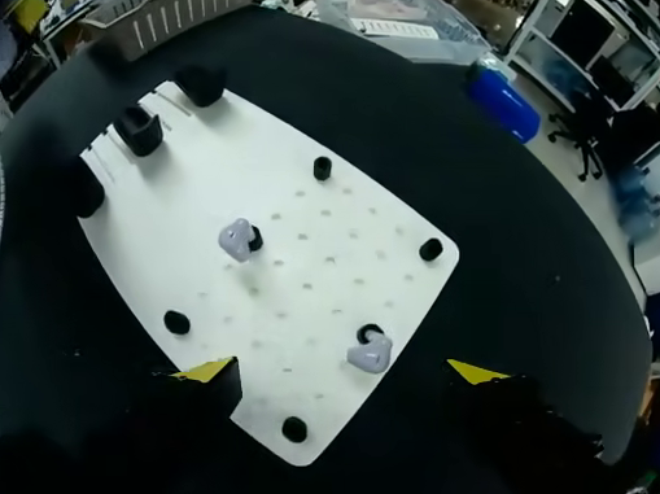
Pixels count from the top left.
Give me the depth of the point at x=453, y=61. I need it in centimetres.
The depth is 48.0 cm.

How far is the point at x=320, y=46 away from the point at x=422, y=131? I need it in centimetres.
Best guess: 16.0 cm.

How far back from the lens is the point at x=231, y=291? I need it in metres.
The depth is 0.136 m.

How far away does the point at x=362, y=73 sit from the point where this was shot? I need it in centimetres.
The point at x=362, y=73 sits about 22.7 cm away.

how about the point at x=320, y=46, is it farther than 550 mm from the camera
No.

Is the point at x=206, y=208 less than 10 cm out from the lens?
No.

